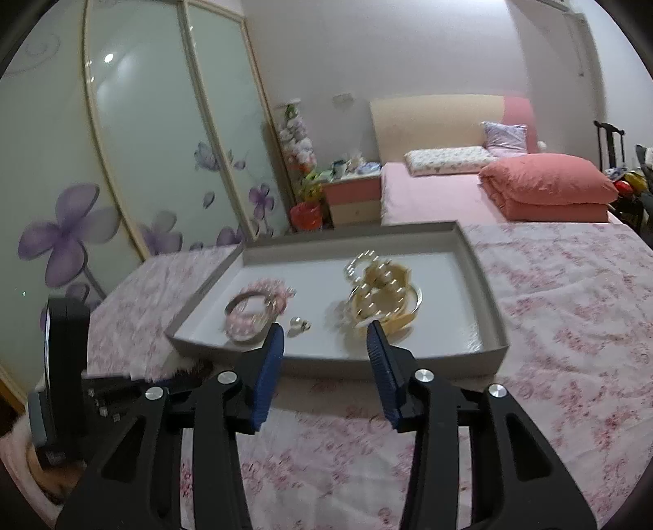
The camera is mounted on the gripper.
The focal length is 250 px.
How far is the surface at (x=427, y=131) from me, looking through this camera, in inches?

~67.0 inches

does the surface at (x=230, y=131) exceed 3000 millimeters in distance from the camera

no

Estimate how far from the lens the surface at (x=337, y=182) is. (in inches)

~73.4 inches

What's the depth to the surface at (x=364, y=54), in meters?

~1.510 meters

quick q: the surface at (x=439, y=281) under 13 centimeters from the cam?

no

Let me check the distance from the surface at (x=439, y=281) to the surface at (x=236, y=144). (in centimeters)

~170.3 centimeters

